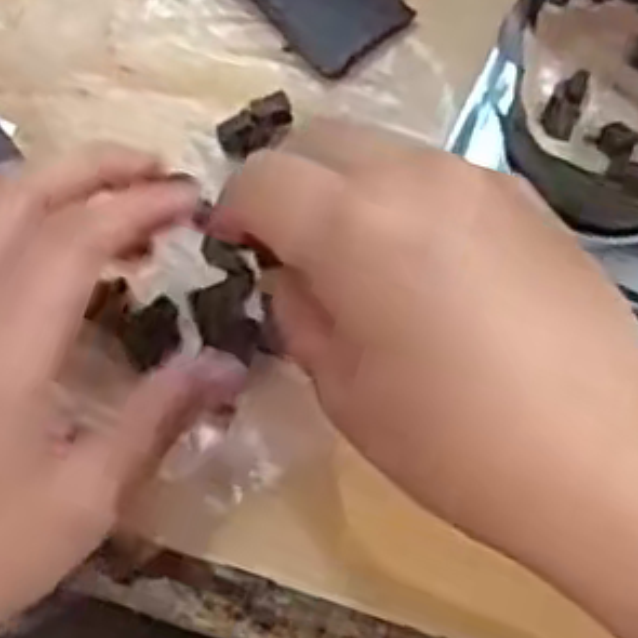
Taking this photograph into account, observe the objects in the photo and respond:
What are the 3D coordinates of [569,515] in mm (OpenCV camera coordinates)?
(54, 42, 285)

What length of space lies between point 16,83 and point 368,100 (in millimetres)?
115

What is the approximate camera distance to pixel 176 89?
428 millimetres

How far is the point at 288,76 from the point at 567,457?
19.2cm

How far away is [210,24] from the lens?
43.4 centimetres

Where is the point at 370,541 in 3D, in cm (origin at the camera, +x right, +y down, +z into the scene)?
(1.5, 6.3, 37.8)

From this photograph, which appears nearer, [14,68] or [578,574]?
[578,574]

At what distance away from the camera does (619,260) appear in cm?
39.4

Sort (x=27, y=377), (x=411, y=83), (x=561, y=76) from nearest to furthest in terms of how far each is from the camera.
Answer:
(x=27, y=377) → (x=561, y=76) → (x=411, y=83)

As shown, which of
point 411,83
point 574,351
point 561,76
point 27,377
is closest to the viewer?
point 574,351

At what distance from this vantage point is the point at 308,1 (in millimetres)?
432

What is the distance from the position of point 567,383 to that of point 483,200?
45 millimetres

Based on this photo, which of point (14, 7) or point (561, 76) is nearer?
point (561, 76)

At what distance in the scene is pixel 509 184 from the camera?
0.993 ft

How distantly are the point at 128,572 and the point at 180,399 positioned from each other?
0.196ft

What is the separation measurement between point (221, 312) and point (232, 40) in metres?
0.10

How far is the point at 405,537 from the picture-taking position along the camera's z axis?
378mm

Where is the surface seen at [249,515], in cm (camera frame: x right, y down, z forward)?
(-2.0, 5.6, 38.0)

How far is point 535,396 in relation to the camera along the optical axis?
0.928 feet

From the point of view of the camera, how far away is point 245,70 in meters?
0.43

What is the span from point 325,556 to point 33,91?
176 millimetres

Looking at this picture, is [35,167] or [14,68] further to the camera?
[14,68]

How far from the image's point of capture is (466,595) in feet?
1.24
